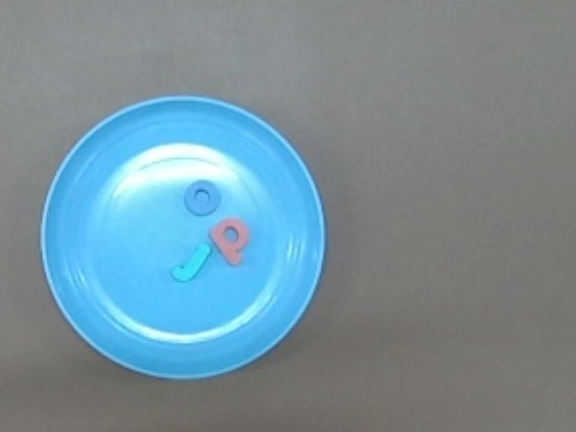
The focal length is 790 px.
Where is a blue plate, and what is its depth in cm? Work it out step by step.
Pixel: (116, 269)
Edge pixels: (41, 238), (326, 238)
Apparent size = 326 - 41 = 285 px
Real size ~ 20.0 cm
Distance from the camera = focal length * real size / apparent size = 790 * 20.0 / 285 = 55.4 cm
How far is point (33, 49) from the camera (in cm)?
55.2
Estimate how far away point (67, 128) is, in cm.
56.0
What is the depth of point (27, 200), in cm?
56.8
